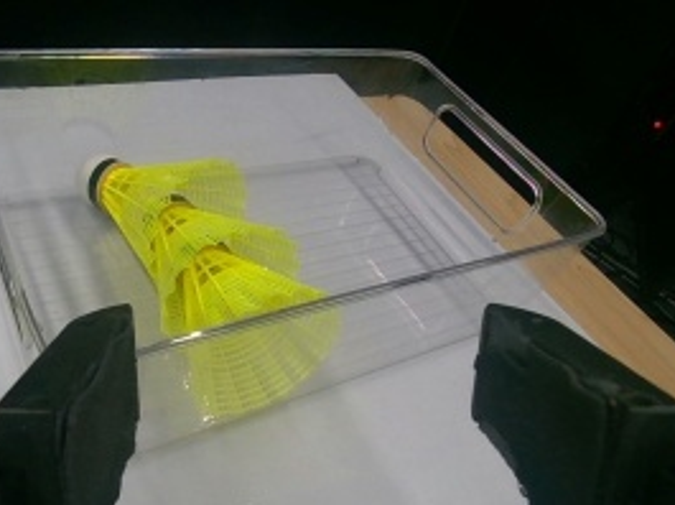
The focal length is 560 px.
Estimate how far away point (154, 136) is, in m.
0.337
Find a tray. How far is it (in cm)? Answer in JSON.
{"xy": [429, 218], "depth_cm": 36.5}
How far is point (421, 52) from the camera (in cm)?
123.8
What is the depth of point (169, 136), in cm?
34.1
